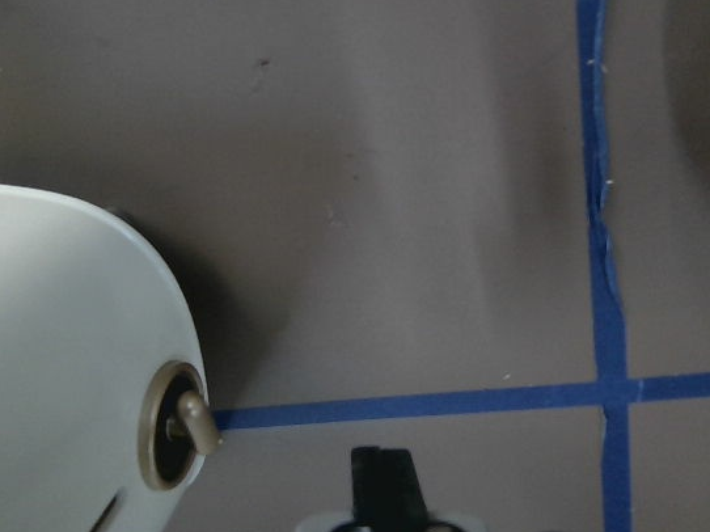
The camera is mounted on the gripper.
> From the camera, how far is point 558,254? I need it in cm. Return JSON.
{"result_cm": 19.1}
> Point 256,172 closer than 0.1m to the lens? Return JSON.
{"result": false}
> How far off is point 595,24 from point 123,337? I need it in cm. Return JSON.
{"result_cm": 14.8}
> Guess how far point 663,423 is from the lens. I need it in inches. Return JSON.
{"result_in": 8.3}
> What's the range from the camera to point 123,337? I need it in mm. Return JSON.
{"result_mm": 156}
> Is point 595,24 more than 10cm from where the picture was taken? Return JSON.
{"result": true}
